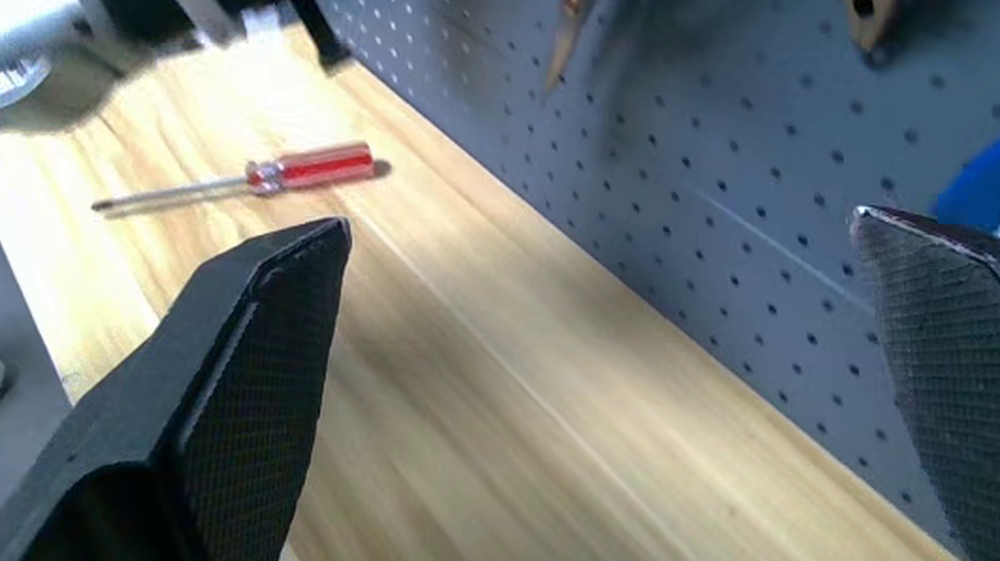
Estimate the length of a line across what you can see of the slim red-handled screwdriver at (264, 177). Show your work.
True size ≈ 18.7 cm
Endpoints: (93, 208), (371, 158)
Size in pixels = √((371 - 93)² + (208 - 158)²) = 282 px
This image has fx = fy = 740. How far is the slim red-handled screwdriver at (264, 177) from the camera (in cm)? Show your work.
Depth = focal length · true size / size in pixels = 740 · 18.7 / 282 = 49.1 cm
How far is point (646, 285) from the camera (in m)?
0.457
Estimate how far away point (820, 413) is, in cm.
40.4
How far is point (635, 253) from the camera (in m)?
0.451
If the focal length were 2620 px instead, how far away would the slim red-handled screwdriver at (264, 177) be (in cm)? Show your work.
Depth = focal length · true size / size in pixels = 2620 · 18.7 / 282 = 173.7 cm
